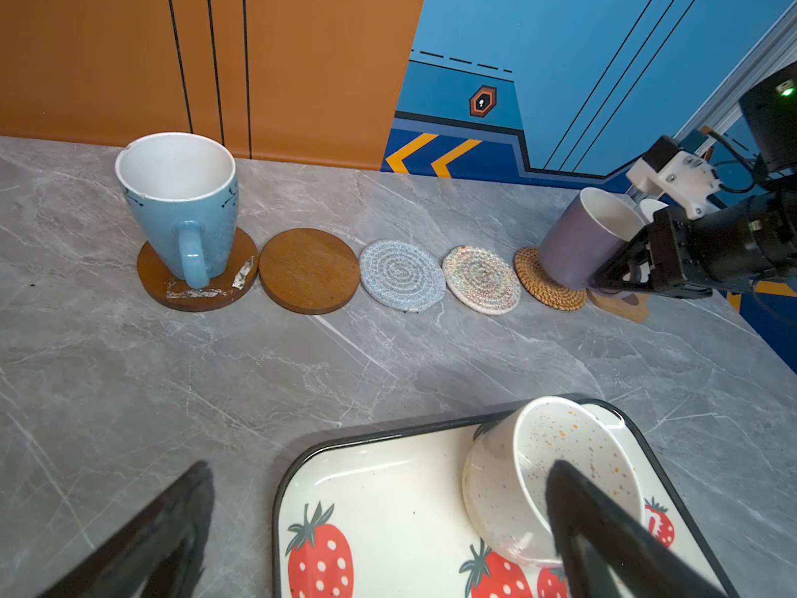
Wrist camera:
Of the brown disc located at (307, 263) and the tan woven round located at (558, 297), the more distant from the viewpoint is the tan woven round.
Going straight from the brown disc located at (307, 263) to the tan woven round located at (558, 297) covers 12.9 inches.
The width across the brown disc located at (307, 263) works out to 4.2 inches.
